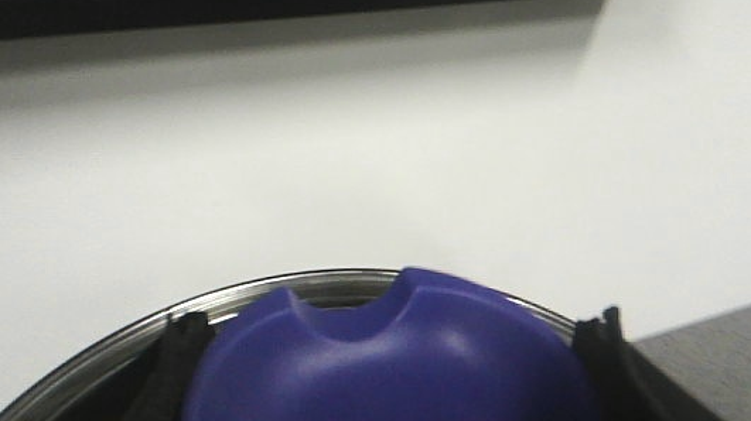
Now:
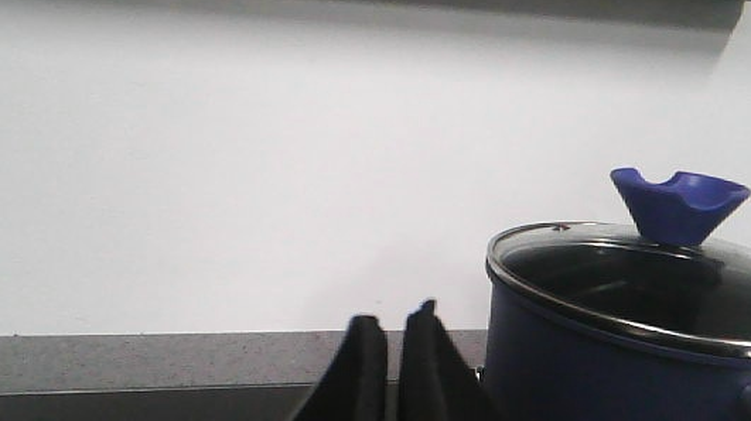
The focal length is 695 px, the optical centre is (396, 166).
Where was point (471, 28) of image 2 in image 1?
[251, 80]
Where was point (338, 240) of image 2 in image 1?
hidden
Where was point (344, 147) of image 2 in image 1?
[91, 282]
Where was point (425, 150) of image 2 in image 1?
[216, 256]
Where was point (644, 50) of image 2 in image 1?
[493, 63]
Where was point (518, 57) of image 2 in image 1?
[327, 105]
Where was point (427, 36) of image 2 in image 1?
[186, 103]
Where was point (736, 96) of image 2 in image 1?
[610, 99]
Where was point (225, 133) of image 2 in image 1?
out of view
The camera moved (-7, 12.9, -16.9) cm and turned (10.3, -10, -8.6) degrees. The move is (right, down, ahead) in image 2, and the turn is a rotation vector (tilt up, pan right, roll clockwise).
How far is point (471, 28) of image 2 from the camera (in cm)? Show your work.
Same point in image 1: (251, 80)
Lens distortion: small
Without the rotation = (251, 80) rotated by (-10.3, 10, 8.6) degrees = (380, 195)
Shift in y = 195 − 28 = 167 px
Pixels from centre = 195 − 166 = 29 px
Depth = (focal length × move down − pixels from centre × move ahead) / shift = (695 × 12.9 − 29 × (-16.9)) / 167 = (8965.5 − (-490.1)) / 167 = 9455.6 / 167 = 56.6 cm
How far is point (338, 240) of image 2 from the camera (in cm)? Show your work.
Same point in image 1: hidden, so can't triangulate
Depth by eye ≈ 58.0 cm
